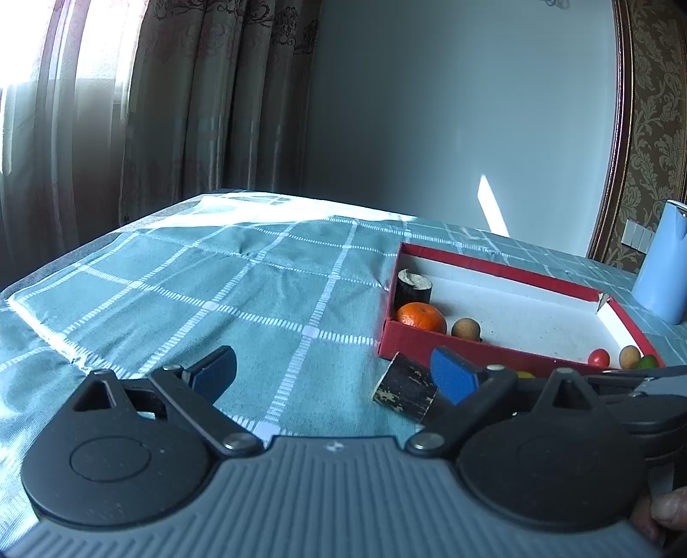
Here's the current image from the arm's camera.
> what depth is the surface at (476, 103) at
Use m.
Roughly 0.982 m
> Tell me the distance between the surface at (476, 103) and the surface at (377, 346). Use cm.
Roughly 111.8 cm
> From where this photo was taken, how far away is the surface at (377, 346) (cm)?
Roughly 24.5 cm
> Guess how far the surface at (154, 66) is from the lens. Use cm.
Roughly 63.6 cm
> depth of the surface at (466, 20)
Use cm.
Roughly 87.2 cm
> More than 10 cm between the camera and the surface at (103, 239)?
Yes
